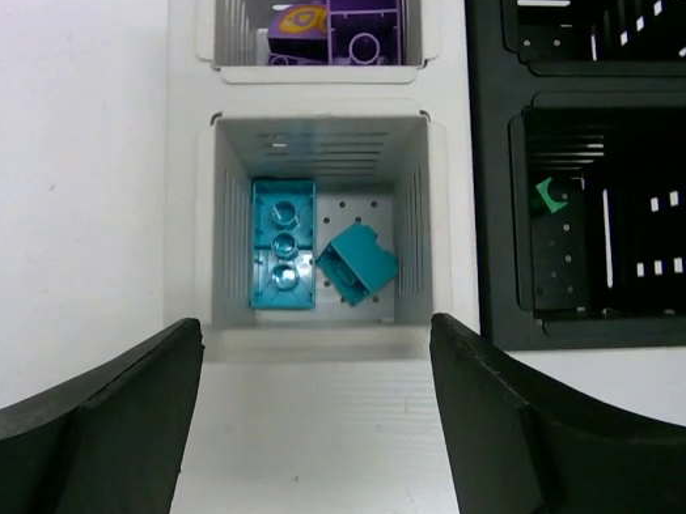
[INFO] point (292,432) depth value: 0.296 m
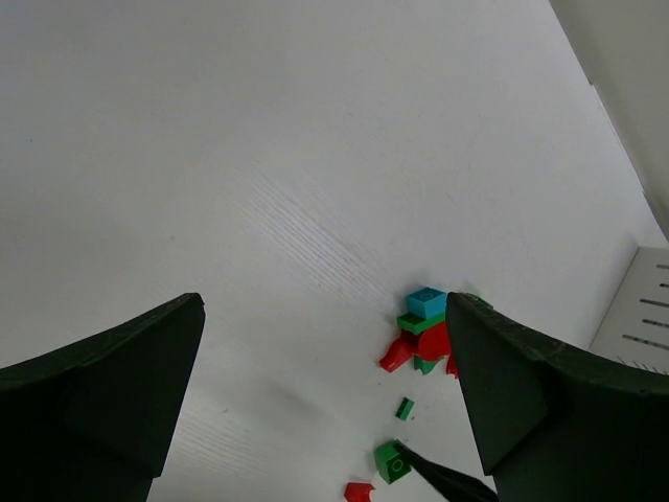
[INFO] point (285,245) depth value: 0.370 m
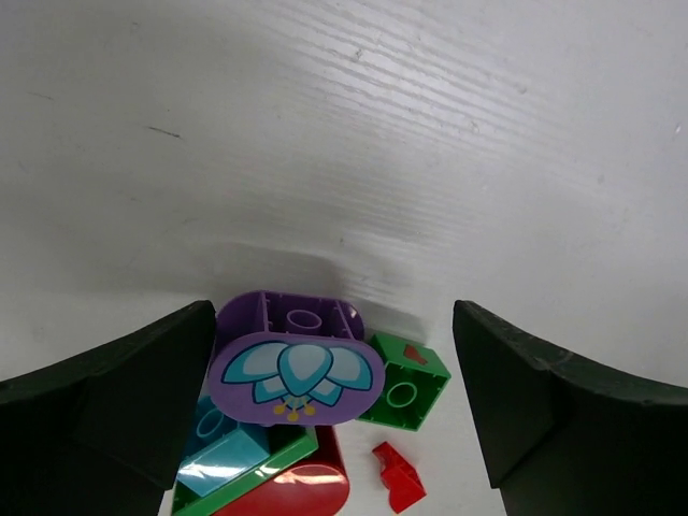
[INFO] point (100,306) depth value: 0.154 m
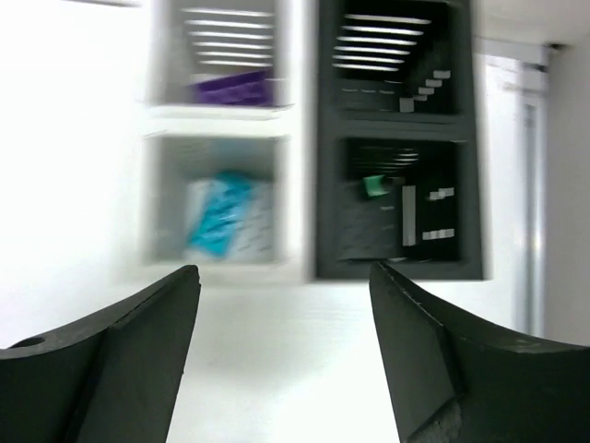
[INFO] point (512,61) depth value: 0.376 m
